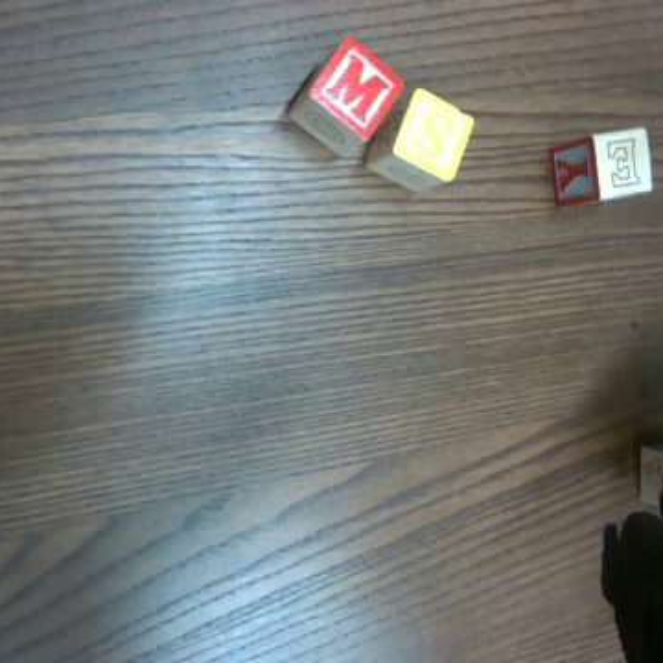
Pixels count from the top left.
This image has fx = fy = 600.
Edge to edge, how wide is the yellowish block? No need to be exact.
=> about 3 cm
